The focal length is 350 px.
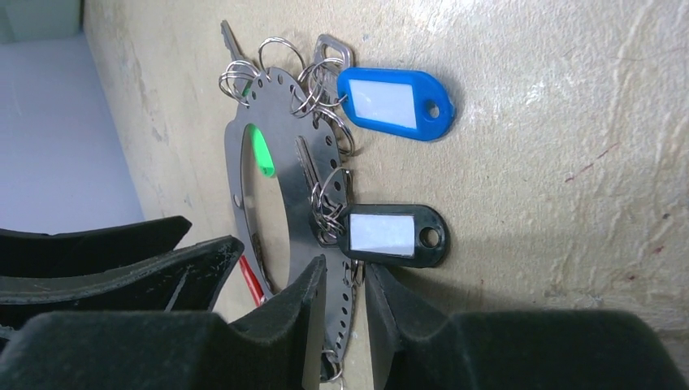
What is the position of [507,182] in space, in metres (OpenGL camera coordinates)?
(0.043, 0.005, -0.097)

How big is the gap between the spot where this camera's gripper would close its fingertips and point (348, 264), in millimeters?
11

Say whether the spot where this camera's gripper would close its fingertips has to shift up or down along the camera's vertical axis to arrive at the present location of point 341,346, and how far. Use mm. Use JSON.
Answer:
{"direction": "down", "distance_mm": 50}

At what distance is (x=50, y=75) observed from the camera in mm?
588

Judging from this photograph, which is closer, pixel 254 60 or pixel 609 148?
pixel 609 148

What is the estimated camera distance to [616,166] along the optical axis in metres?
0.077

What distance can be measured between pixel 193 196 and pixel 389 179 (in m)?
0.265

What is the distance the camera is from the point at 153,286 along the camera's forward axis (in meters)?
0.175

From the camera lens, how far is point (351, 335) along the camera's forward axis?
18.2cm

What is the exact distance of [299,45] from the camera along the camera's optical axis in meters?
0.152

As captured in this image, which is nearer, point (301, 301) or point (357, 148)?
point (301, 301)

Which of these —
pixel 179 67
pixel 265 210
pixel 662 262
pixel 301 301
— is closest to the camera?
pixel 662 262

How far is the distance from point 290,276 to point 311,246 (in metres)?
0.039

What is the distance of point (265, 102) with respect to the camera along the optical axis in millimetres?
175

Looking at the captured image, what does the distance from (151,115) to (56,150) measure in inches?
13.37

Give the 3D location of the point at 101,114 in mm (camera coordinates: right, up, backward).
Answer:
(-445, 153, -623)

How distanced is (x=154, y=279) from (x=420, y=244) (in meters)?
0.135

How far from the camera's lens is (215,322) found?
0.114 ft

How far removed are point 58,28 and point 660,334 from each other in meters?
0.741

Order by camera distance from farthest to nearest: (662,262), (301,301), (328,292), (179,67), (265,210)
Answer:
(179,67), (265,210), (328,292), (301,301), (662,262)

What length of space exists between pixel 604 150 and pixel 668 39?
2.3 cm

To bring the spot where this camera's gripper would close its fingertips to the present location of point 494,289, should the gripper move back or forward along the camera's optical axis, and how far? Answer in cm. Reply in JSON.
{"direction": "back", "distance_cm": 3.9}

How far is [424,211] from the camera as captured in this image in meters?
0.120

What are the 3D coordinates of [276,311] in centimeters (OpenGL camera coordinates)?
(-1.9, -2.9, -9.1)

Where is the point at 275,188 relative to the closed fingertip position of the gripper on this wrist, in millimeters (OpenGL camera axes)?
(-42, 33, -54)

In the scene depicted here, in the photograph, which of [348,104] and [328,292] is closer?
[348,104]

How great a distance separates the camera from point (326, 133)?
0.144 m
